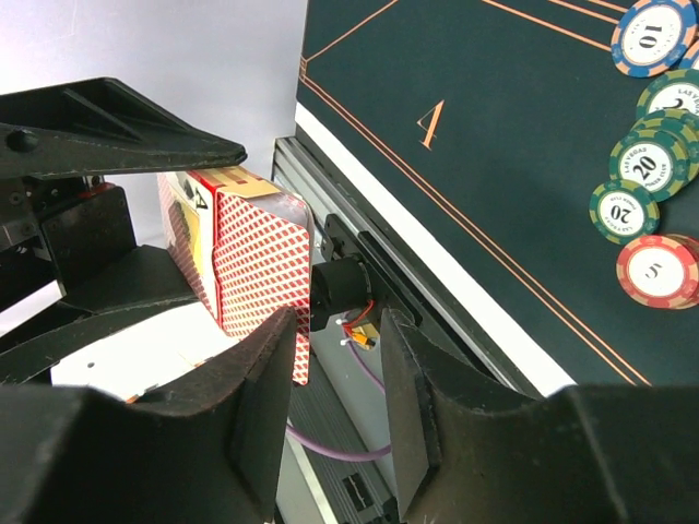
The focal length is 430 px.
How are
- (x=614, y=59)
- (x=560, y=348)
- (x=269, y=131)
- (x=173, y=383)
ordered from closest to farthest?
(x=173, y=383)
(x=614, y=59)
(x=560, y=348)
(x=269, y=131)

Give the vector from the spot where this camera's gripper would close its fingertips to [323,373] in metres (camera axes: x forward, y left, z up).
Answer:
(0.519, 0.033, -0.157)

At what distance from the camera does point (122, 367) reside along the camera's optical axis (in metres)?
0.41

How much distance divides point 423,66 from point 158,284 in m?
0.29

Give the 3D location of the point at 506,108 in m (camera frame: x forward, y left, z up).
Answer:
(0.309, -0.115, 0.110)

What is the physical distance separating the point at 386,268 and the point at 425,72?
0.20 m

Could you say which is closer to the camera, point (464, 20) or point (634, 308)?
point (634, 308)

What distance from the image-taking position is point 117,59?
50.5 centimetres

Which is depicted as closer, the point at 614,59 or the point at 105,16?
the point at 614,59

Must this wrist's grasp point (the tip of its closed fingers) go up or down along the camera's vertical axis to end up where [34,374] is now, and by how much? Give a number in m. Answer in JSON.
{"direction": "down", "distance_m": 0.034}

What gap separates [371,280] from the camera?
495 millimetres

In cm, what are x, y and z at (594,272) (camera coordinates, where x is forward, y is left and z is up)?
(27.5, -15.9, -0.8)

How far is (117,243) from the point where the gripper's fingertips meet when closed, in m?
0.14

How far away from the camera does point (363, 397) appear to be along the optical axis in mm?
591

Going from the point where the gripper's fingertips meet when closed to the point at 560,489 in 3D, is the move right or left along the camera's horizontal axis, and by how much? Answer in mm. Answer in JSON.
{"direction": "right", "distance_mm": 20}

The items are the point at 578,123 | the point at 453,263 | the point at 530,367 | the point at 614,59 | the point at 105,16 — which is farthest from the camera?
the point at 105,16

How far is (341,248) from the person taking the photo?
55.3 centimetres

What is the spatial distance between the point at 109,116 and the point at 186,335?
280mm

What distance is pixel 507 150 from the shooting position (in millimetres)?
316

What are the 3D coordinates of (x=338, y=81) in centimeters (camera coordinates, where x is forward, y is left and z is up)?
(50.0, 1.1, 20.9)

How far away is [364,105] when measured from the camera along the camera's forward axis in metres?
0.46

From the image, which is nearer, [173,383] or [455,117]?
[173,383]

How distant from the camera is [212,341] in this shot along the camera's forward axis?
425 mm

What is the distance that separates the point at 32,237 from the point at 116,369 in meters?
0.25

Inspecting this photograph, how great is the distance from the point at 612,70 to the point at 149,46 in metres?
0.49

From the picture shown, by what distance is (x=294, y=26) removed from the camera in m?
0.56

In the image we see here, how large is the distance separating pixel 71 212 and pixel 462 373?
0.20m
